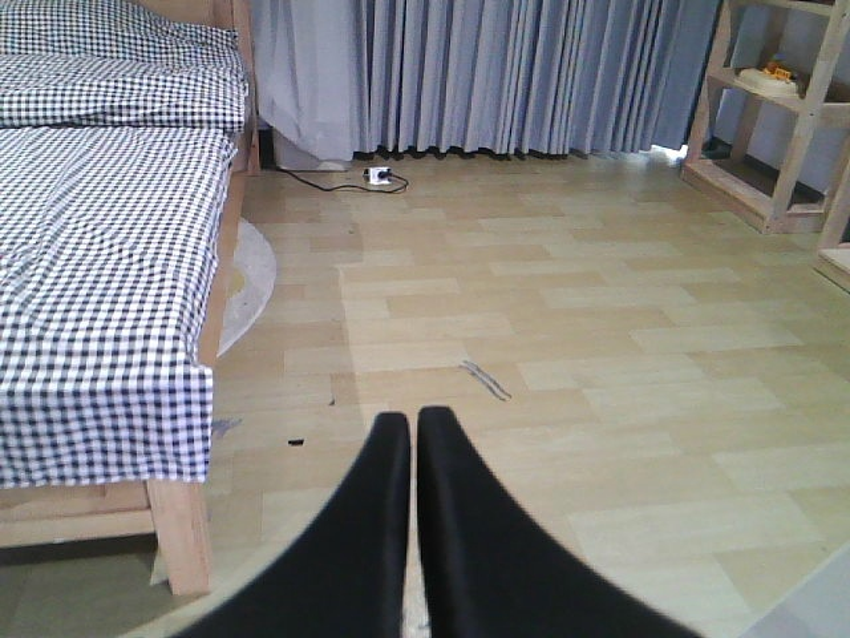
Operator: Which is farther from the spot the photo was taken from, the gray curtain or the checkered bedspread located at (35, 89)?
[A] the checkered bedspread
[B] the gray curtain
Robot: [B] the gray curtain
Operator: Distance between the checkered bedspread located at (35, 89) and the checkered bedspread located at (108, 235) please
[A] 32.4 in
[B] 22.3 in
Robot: [A] 32.4 in
